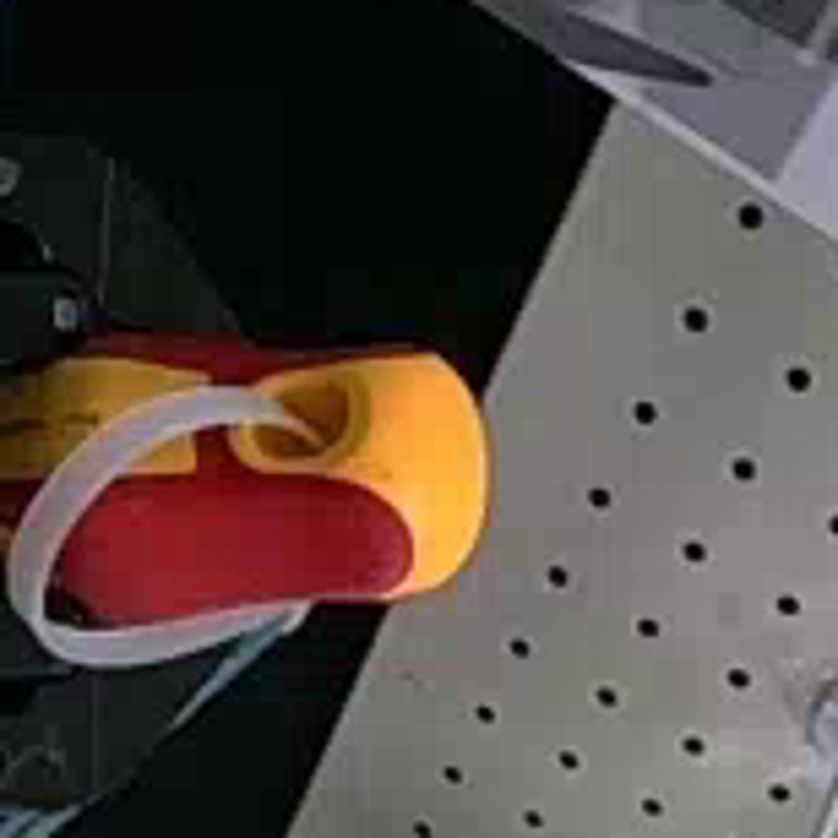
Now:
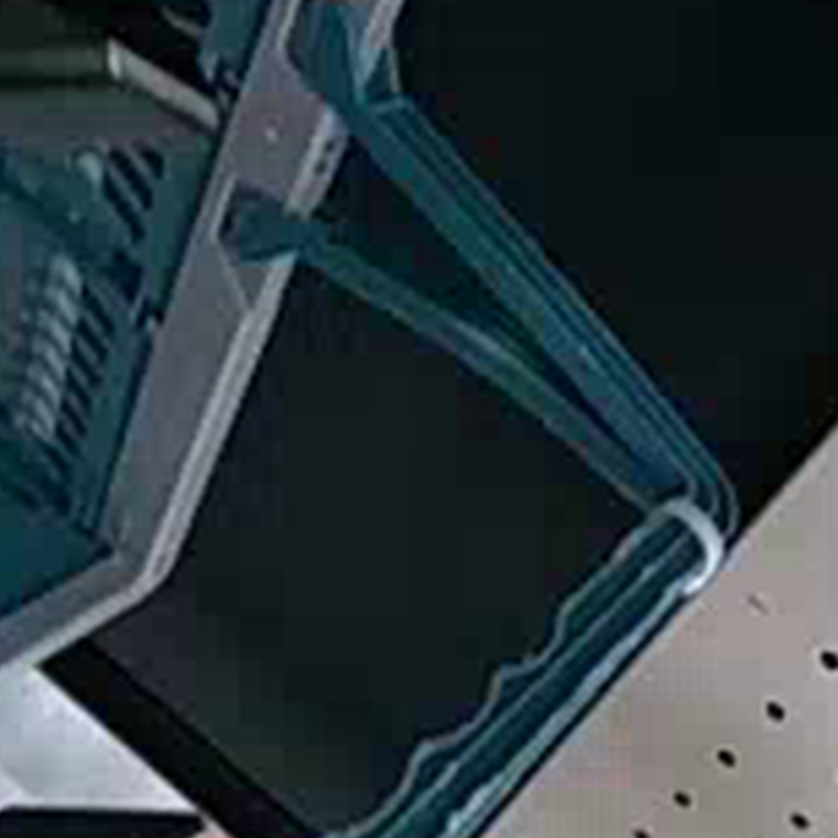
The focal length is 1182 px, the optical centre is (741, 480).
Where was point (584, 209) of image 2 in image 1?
hidden
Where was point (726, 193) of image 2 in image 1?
[315, 325]
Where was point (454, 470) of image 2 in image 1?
hidden
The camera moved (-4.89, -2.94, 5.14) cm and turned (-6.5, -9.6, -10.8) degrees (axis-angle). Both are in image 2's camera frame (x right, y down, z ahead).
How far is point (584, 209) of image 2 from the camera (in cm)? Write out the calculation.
In image 1: hidden, so can't triangulate
Estimated depth ~ 32.8 cm
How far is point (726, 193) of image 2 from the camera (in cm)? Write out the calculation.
In image 1: (315, 325)
Lens distortion: small
With the camera's turn undone = (315, 325) rotated by (6.5, 9.6, 10.8) degrees = (567, 138)
Parallax in x = 567 - 726 = -159 px
Pixels from centre = 567 - 741 = -174 px
Depth = (focal length * move right - pixels from centre * move ahead) / parallax = (1182 * (-4.89) - (-174) * 5.14) / (-159) = (-5779.98 - (-894.36)) / (-159) = -4885.62 / (-159) = 30.7 cm
